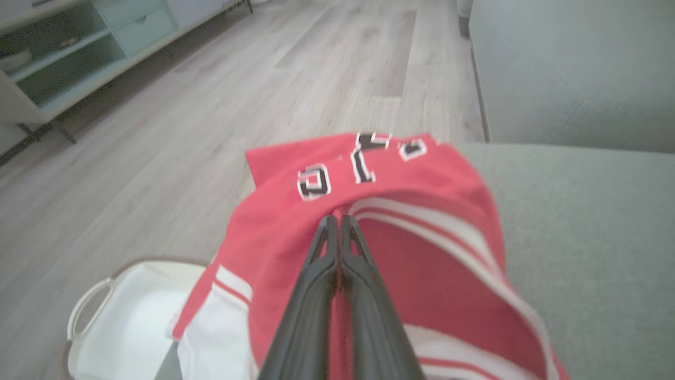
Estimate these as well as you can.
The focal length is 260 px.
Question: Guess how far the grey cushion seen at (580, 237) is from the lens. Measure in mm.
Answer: 187 millimeters.

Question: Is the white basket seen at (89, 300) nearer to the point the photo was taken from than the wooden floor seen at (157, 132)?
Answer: Yes.

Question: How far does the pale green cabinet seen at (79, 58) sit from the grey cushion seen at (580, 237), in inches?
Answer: 80.6 inches.

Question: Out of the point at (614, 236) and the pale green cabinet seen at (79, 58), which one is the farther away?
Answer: The pale green cabinet seen at (79, 58).

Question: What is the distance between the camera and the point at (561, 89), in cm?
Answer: 41.2 centimeters.

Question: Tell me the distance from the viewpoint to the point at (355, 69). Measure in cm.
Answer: 128.4 centimeters.

